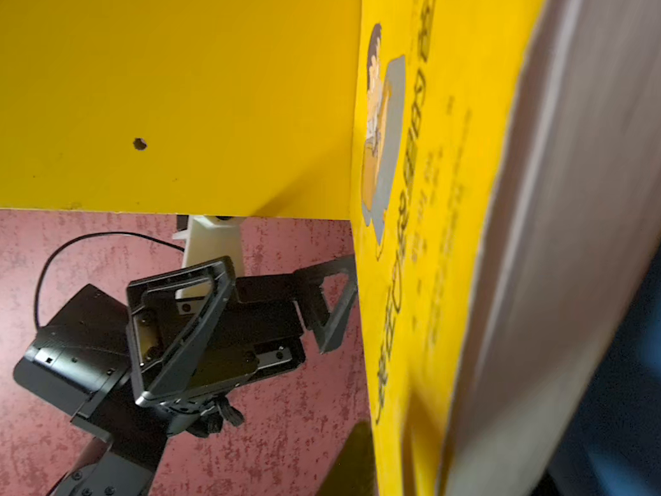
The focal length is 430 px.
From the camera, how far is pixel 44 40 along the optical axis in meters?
0.225

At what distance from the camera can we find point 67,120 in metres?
0.240

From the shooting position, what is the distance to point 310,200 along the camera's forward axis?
0.267 meters

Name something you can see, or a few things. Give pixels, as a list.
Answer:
- yellow cartoon-cover book (440, 163)

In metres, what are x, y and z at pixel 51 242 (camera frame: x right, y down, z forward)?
(-0.320, -0.011, 0.603)

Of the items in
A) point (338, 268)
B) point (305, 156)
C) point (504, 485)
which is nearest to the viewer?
point (504, 485)

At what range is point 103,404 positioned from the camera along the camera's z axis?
38.1cm

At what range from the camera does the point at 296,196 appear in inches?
10.42

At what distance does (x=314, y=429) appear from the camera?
76.0 centimetres

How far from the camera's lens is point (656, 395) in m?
0.065

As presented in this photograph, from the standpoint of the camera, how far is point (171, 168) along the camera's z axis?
25.3cm

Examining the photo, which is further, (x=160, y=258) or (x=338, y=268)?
(x=160, y=258)

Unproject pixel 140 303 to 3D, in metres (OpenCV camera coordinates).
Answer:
(-0.106, 0.028, 0.289)

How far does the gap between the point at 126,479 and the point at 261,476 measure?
1.501 feet

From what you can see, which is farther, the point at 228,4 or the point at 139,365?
the point at 139,365

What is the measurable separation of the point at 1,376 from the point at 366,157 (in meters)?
0.657

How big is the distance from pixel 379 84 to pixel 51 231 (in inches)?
21.92

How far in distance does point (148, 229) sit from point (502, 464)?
1.962 ft
